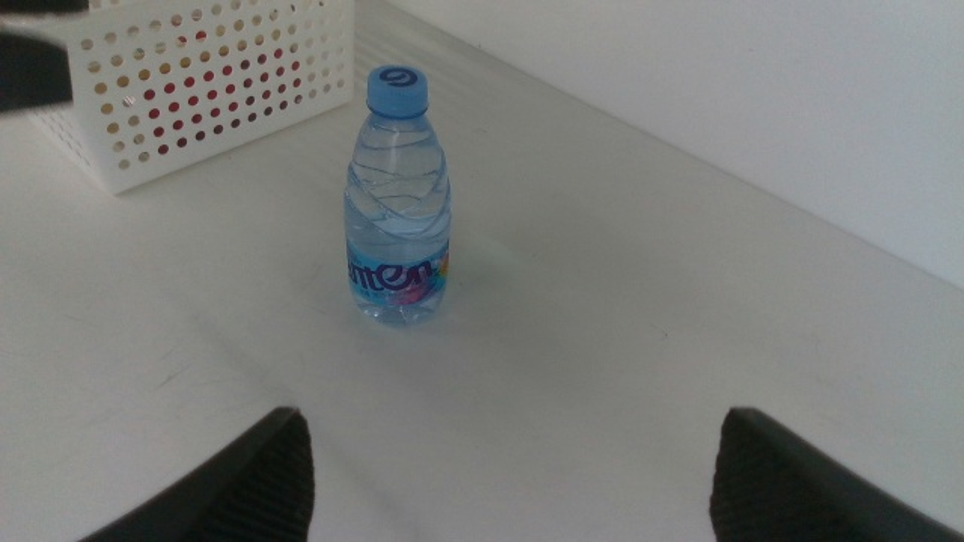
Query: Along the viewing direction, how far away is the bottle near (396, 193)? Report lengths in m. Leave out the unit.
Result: 0.375
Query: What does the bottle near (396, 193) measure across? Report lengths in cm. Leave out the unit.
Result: 6.0
